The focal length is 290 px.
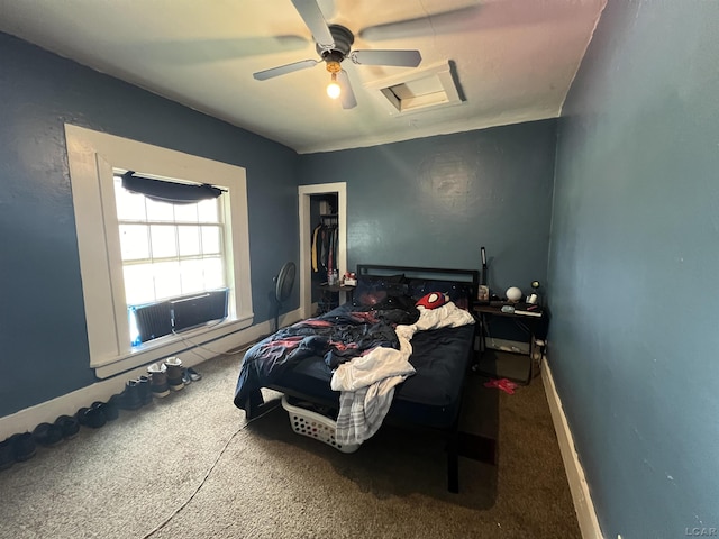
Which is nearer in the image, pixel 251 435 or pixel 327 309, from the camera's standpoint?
pixel 251 435

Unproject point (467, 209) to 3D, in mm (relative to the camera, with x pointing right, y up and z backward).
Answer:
(1250, 693, -3293)

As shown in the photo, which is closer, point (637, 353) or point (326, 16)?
point (637, 353)

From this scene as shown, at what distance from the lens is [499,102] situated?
2.67 metres

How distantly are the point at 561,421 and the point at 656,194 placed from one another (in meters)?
1.65

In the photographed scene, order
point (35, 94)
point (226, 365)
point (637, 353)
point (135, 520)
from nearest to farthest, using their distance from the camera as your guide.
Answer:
point (637, 353) < point (135, 520) < point (35, 94) < point (226, 365)

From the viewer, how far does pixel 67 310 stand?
2.09m

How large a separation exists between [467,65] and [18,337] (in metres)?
3.60

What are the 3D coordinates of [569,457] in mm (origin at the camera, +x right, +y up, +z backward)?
(1196, -1074, -1631)

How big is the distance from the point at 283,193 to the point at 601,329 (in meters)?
3.71

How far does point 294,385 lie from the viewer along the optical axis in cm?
183

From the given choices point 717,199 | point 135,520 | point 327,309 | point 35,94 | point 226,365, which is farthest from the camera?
point 327,309

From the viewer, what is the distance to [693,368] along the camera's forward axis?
0.65 m

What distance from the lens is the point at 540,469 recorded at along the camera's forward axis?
5.43ft

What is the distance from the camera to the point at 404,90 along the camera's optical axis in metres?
2.57

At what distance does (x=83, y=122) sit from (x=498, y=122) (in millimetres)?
3672

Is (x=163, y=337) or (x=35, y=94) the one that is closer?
(x=35, y=94)

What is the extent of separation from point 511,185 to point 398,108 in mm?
1462

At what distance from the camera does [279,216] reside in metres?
3.95

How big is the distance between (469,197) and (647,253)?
2.53 meters

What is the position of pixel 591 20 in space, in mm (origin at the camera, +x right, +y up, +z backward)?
(1300, 1395, -1602)

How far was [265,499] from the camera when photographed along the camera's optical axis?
150 centimetres

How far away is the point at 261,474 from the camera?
165 cm
